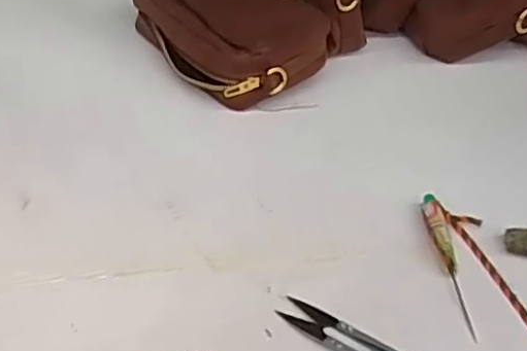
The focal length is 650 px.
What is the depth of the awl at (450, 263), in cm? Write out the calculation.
Edges: (426, 193), (476, 342)
Actual size ≈ 10.4 cm
Size in pixels = √((476 - 426)² + (342 - 193)²) = 157 px
Depth = focal length · actual size / size in pixels = 650 · 10.4 / 157 = 43.1 cm
